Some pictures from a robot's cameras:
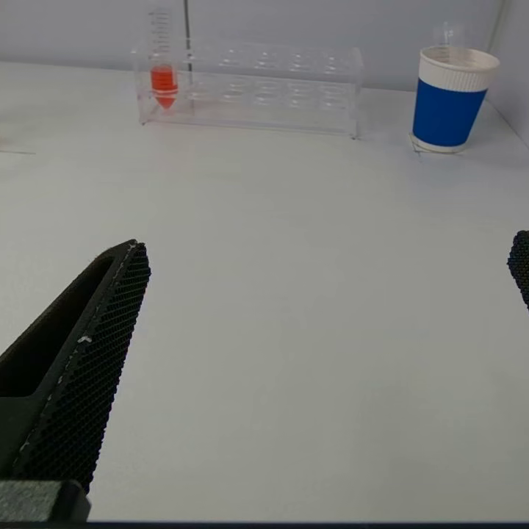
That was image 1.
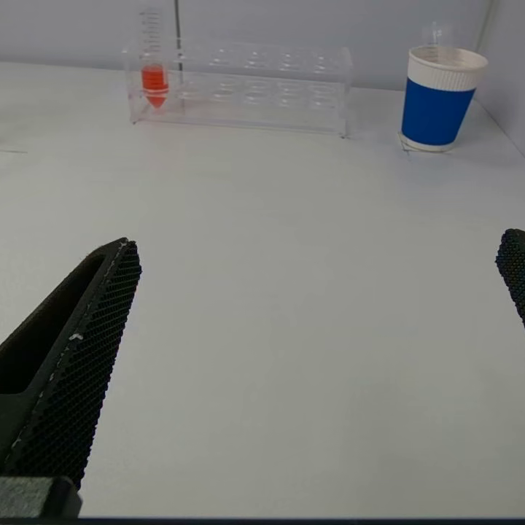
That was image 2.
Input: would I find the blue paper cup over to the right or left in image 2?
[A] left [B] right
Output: B
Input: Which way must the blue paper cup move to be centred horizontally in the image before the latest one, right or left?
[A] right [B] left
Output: B
